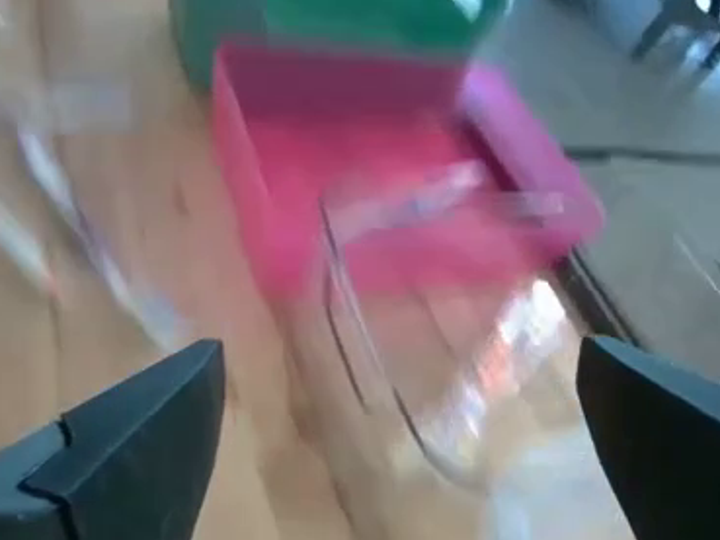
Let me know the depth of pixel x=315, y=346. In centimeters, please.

38.5

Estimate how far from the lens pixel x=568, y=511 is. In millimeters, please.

369

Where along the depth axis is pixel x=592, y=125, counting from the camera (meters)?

2.553

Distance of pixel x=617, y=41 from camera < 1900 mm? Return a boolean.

false

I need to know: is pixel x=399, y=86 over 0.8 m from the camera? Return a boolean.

false

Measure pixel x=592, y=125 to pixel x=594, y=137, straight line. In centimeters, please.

8.3

